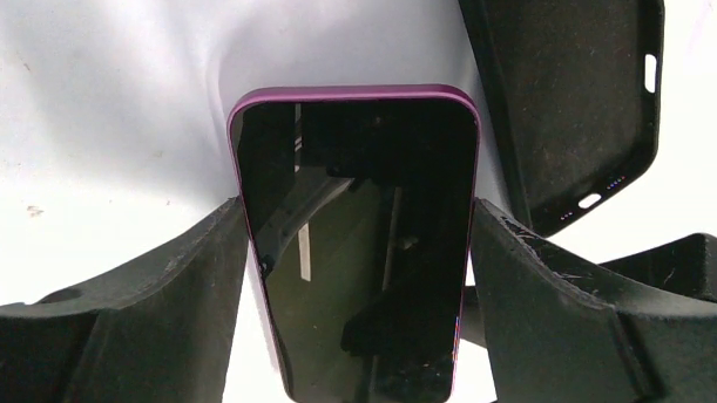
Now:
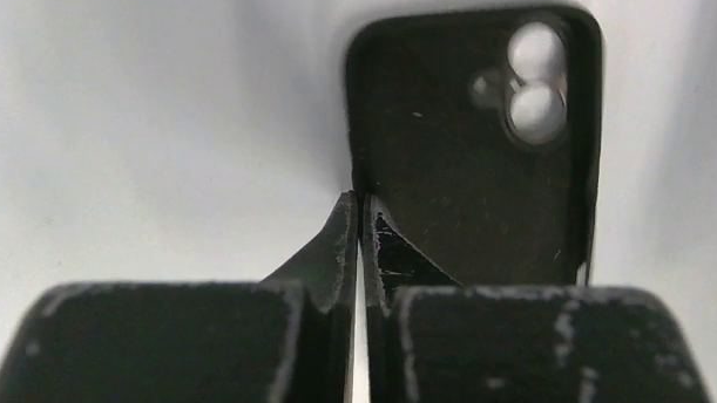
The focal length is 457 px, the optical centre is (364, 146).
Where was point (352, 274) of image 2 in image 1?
on the gripper
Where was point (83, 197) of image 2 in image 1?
[208, 111]
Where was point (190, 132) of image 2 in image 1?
[330, 27]
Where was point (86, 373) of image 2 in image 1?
on the gripper
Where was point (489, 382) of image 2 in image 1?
on the gripper
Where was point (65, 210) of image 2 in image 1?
[185, 129]
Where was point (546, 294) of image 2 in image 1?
on the gripper
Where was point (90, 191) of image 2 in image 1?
[216, 104]
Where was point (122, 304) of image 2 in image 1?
on the gripper
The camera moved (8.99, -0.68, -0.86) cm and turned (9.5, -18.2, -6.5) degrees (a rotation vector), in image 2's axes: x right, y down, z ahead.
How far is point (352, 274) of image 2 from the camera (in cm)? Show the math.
In image 1: it moves with the camera, so can't triangulate
Estimated depth ≈ 8.7 cm
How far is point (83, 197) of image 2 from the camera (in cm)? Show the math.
In image 1: (208, 111)
Lens distortion: small
With the camera's turn undone = (208, 111) rotated by (-9.5, 18.2, 6.5) degrees = (359, 179)
Disparity in x = 359 - 83 = 276 px
Pixels from centre = 359 - 364 = -5 px
Depth = (focal length × move right - pixels from centre × move ahead) / disparity = (457 × 8.99 - (-5) × (-0.86)) / 276 = (4108.43 - 4.3) / 276 = 4104.13 / 276 = 14.9 cm
